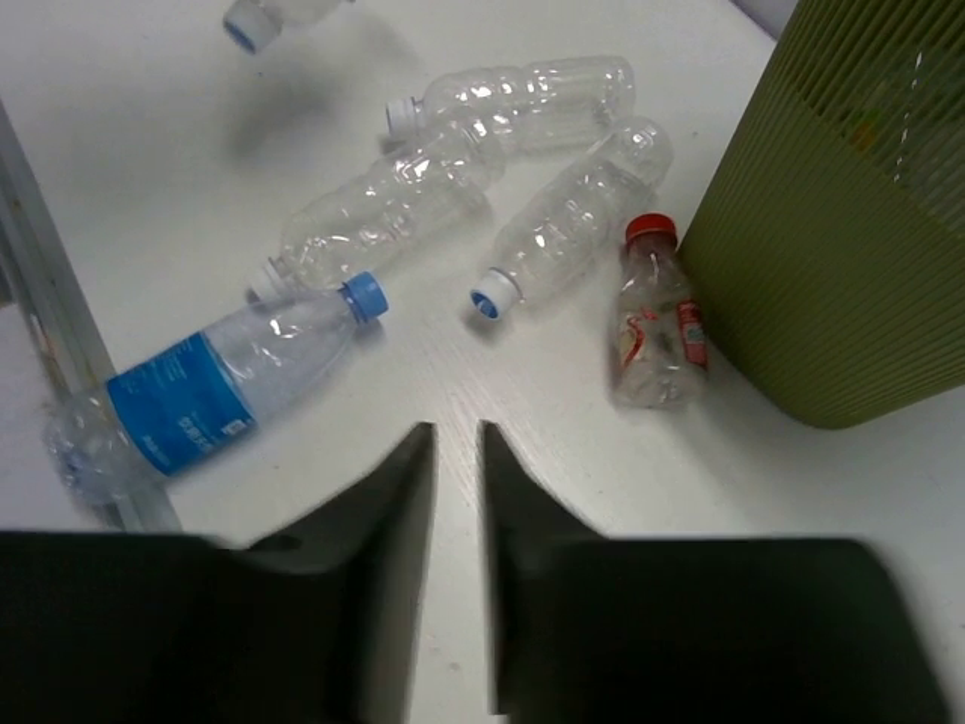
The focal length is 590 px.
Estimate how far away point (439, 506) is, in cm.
39.6
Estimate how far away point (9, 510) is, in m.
0.368
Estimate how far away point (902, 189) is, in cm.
27.4
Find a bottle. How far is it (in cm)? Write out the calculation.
Location: (122, 436)
Opposite edges: (59, 469), (385, 299)
Apparent size = √((385 − 59)² + (469 − 299)²) = 368 px
Real size ≈ 22.4 cm
Distance = focal length × real size / apparent size = 590 × 22.4 / 368 = 35.9 cm
